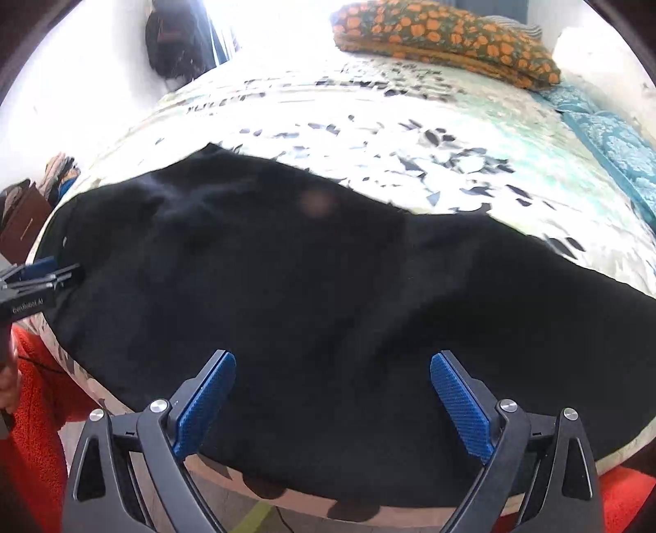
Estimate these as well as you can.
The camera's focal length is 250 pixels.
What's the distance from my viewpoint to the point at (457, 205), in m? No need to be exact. approximately 0.19 meters
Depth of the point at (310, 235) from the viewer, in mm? approximately 167 millimeters
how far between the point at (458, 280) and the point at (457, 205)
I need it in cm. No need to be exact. approximately 8 centimeters
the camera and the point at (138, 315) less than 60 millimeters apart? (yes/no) no
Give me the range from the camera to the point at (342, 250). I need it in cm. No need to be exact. approximately 16 centimeters
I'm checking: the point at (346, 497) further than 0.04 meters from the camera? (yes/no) yes
